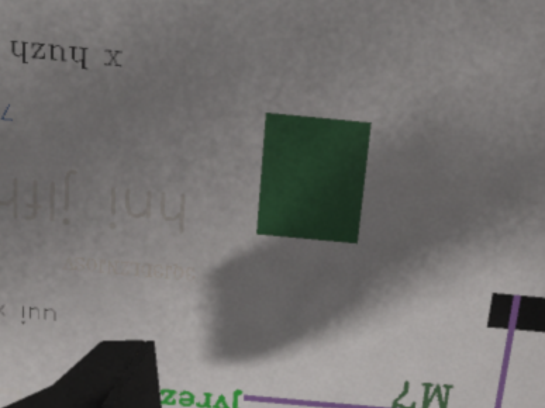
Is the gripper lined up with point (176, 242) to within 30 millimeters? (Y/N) N.
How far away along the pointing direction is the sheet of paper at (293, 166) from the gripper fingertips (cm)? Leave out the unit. 1.8
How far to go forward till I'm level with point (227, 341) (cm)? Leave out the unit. 1.6
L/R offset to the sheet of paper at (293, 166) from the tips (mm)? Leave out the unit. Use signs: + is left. +16
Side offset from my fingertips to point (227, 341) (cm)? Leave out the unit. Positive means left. +3.2
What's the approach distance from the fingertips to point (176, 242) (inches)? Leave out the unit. 0.7
